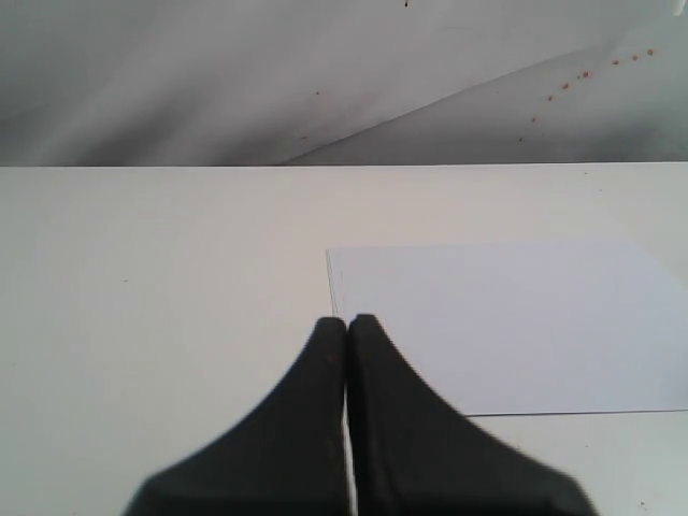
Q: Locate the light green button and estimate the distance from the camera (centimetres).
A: I don't see any light green button in this image.
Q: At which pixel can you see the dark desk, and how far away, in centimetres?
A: This photo doesn't show any dark desk.
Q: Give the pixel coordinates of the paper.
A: x=505, y=324
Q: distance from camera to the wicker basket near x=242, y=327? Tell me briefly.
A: I can't see the wicker basket here.
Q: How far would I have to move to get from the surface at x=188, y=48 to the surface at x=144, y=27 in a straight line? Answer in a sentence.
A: The segment joining the surface at x=188, y=48 and the surface at x=144, y=27 has a length of 6.1 cm.
